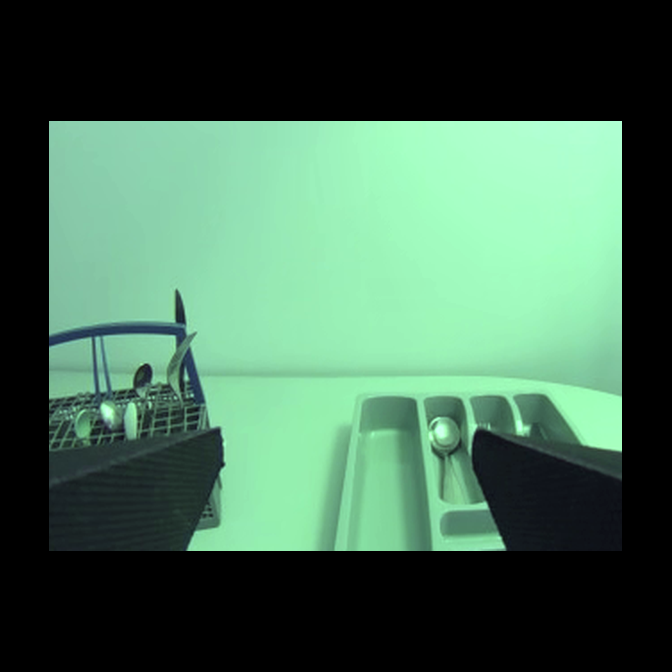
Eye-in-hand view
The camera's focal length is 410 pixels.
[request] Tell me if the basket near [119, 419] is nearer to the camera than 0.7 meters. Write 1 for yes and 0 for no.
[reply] 1
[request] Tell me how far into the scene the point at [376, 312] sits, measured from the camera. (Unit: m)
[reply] 0.774 meters
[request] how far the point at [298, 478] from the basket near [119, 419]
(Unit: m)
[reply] 0.227 meters
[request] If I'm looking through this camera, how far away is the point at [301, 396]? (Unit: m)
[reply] 0.716 meters
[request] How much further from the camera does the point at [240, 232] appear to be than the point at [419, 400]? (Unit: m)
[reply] 0.205 meters
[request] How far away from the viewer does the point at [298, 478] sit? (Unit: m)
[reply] 0.481 meters
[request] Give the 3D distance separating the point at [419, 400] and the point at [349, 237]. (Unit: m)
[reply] 0.343 meters
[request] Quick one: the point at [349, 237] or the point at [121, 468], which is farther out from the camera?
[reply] The point at [349, 237]
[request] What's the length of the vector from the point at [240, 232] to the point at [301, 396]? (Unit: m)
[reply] 0.333 meters
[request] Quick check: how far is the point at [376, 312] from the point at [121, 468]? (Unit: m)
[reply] 0.729 meters
